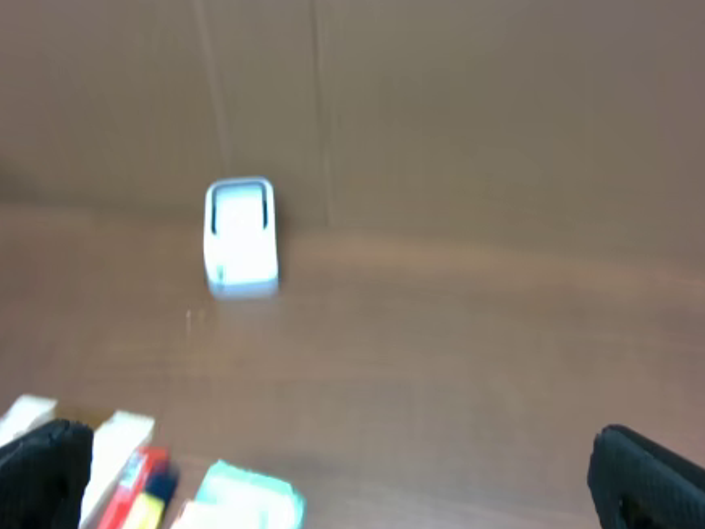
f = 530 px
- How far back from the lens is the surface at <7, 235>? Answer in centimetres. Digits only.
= 80
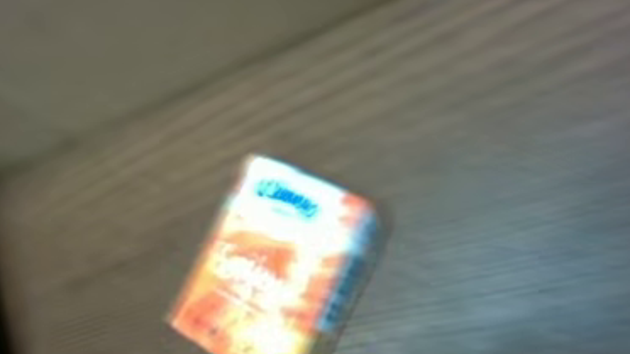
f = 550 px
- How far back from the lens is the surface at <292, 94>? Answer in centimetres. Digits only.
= 25
